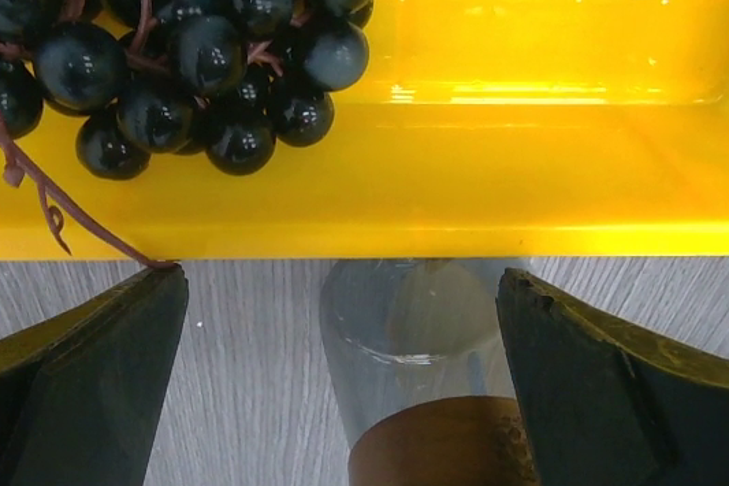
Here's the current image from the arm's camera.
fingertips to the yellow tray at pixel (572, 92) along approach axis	2.3 inches
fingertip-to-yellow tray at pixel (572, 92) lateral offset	right by 3.0 inches
